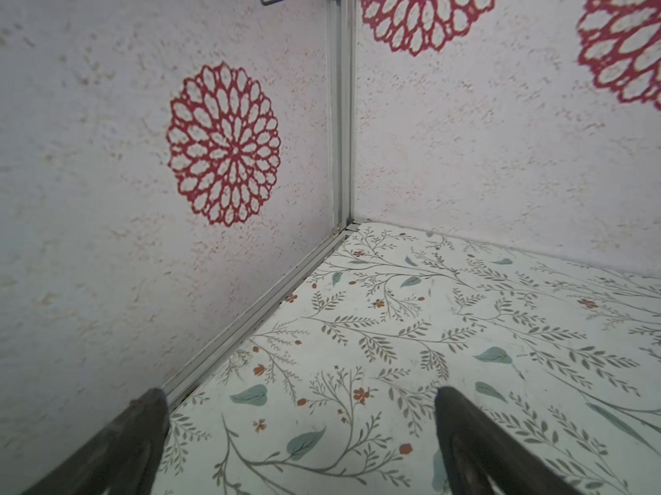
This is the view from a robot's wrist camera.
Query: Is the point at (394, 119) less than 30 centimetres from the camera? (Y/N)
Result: N.
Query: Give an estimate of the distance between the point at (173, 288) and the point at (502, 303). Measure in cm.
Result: 36.9 centimetres.
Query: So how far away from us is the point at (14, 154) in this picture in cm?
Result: 16.5 centimetres.
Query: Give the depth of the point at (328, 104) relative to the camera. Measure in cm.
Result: 47.2 centimetres.
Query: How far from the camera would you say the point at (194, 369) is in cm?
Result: 31.2 centimetres.
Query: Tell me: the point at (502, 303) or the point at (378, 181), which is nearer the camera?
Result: The point at (502, 303).
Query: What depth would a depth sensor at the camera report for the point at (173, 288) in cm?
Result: 29.0 centimetres.
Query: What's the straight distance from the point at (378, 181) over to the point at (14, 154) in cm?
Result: 47.3 centimetres.
